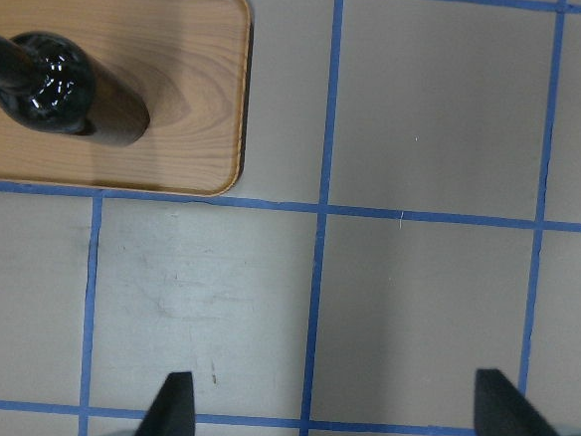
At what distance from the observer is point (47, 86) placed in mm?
314

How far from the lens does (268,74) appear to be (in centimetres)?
49.1

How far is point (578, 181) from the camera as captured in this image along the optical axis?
19.87 inches

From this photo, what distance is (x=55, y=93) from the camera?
319mm

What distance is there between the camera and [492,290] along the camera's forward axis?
508 millimetres

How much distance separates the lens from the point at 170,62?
48.7cm

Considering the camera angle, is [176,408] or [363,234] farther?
[363,234]

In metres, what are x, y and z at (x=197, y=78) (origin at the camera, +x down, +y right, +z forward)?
(-0.148, -0.099, 0.488)

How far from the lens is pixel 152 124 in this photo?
49.0cm

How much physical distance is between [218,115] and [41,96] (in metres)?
0.20

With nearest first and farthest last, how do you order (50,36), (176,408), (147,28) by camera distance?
(176,408), (50,36), (147,28)

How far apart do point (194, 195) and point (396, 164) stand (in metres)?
0.22

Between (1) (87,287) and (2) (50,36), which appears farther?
(1) (87,287)

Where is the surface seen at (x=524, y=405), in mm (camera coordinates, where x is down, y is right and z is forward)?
(49, 62, 121)

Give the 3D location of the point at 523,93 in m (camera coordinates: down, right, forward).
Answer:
(-0.137, 0.256, 0.499)

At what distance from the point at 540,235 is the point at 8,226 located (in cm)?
57.8

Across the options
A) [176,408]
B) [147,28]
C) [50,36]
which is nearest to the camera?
[176,408]

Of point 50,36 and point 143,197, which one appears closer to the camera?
point 50,36

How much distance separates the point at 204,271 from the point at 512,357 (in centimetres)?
35.6

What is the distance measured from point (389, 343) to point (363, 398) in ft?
0.22

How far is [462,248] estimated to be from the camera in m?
0.51

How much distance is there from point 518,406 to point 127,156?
0.45 m

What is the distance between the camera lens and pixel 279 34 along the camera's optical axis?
49.0cm
